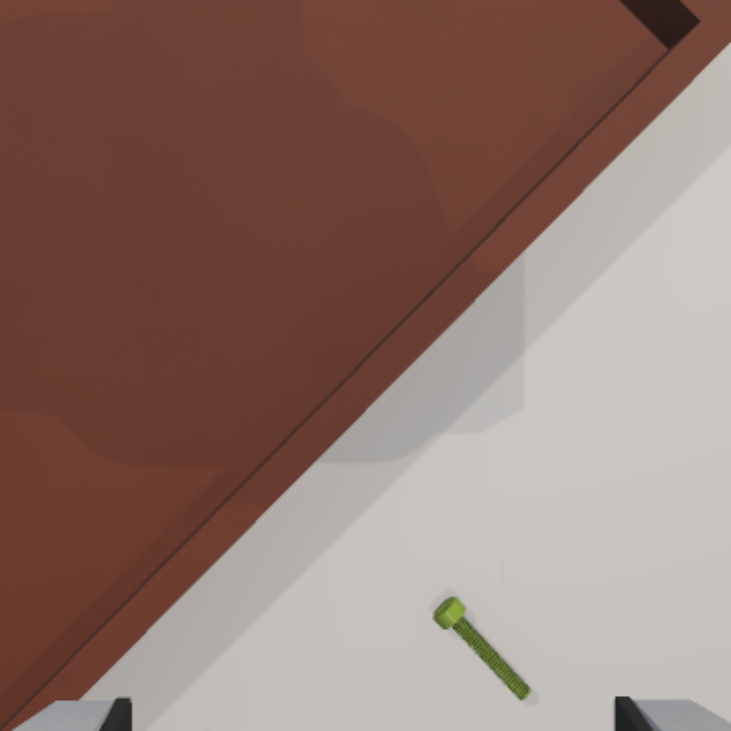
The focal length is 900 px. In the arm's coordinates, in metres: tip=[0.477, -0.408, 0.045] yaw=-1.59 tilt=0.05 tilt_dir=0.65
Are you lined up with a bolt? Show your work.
Bolt: at (478, 644)
Spot straight below the gripper: (368, 526)
Gap right in the image: about 0.026 m
Gap up in the image: about -0.027 m
Image right, in the arm's axes = (cos(yaw), sin(yaw)) = (cos(-1.59), sin(-1.59)) = (-0.019, -1.000)
Image up, in the arm's axes = (-sin(yaw), cos(yaw)) = (1.000, -0.019)
Move = gap right * image right + gap up * image up = 0.026 * (-0.019, -1.000) + (-0.027) * (1.000, -0.019) = (-0.027, -0.025) m
Target = tip + move = (0.477, -0.408) + (-0.027, -0.025) = (0.450, -0.433) m
Distance to move = sqrt((-0.027)^2 + (-0.025)^2) = 0.037 m
Lined up (within 0.02 m)? 0.037 >= 0.02, so no
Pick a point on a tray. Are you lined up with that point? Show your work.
Tray: at (78, 303)
Spot straight below the gripper: (368, 526)
Gap right in the image: about -0.070 m
Gap up in the image: about 0.055 m
Image right, in the arm's axes = (cos(yaw), sin(yaw)) = (cos(-1.59), sin(-1.59)) = (-0.019, -1.000)
Image up, in the arm's axes = (-sin(yaw), cos(yaw)) = (1.000, -0.019)
Move = gap right * image right + gap up * image up = -0.070 * (-0.019, -1.000) + 0.055 * (1.000, -0.019) = (0.056, 0.069) m
Target = tip + move = (0.477, -0.408) + (0.056, 0.069) = (0.533, -0.339) m
Distance to move = sqrt(0.056^2 + 0.069^2) = 0.089 m
Lined up (within 0.02 m)? 0.089 >= 0.02, so no
